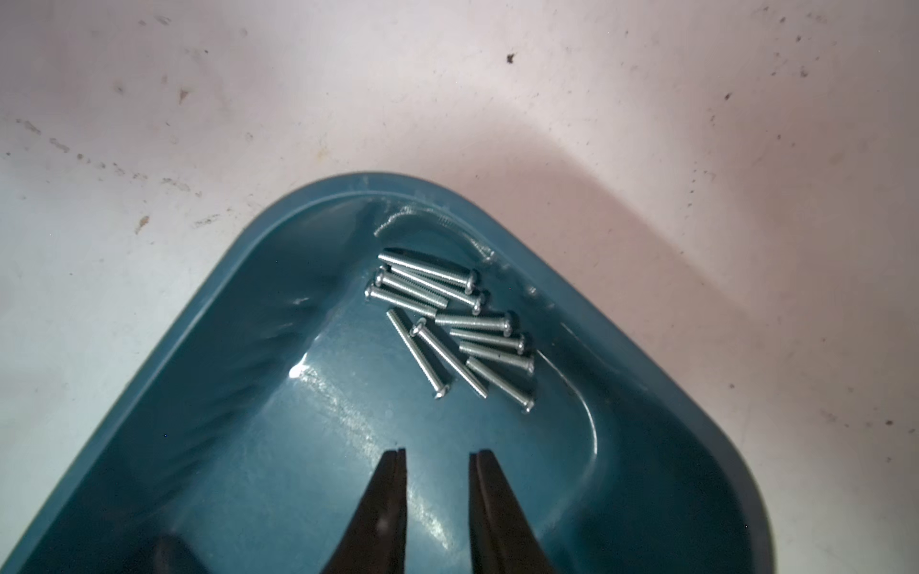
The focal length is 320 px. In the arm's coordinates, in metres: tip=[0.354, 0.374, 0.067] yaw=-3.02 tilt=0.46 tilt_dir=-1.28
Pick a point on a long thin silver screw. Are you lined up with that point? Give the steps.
Long thin silver screw: at (474, 363)
Where the gripper would land: (460, 404)
Offset right in the image ≈ 0.006 m
Offset up in the image ≈ 0.018 m
Image right, in the arm's axes = (cos(yaw), sin(yaw)) = (cos(-3.02), sin(-3.02)) = (-0.993, -0.121)
Image up, in the arm's axes = (-sin(yaw), cos(yaw)) = (0.121, -0.993)
Move = offset right * image right + offset up * image up = 0.006 * (-0.993, -0.121) + 0.018 * (0.121, -0.993) = (-0.004, -0.019) m
Target = tip + move = (0.354, 0.374) + (-0.004, -0.019) = (0.350, 0.355) m
Distance to move = sqrt((-0.004)^2 + (-0.019)^2) = 0.019 m
Lined up (within 0.02 m)? 0.019 < 0.02, so yes
